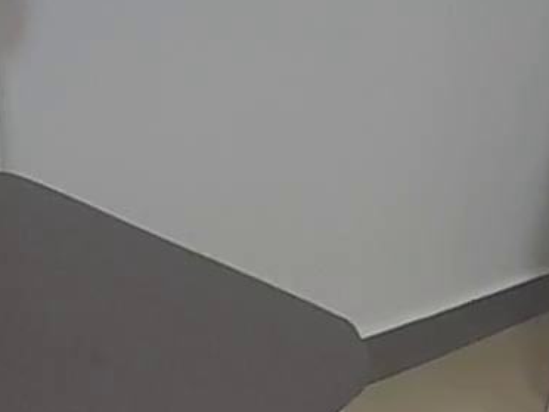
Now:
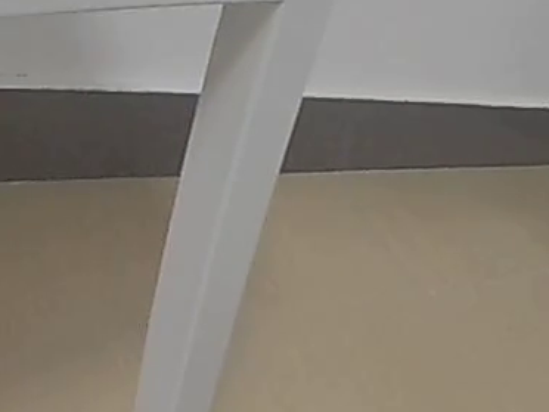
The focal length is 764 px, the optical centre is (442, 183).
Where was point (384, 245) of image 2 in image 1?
out of view
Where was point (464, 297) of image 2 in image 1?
out of view
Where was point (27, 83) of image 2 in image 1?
out of view
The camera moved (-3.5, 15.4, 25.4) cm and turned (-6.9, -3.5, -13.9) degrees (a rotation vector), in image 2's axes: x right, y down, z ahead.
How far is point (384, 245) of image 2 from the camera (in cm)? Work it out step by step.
Match in image 1: out of view, so can't triangulate
Estimated depth ≈ 77.4 cm
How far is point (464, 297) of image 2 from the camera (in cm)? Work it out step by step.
Match in image 1: out of view, so can't triangulate
Estimated depth ≈ 74.8 cm
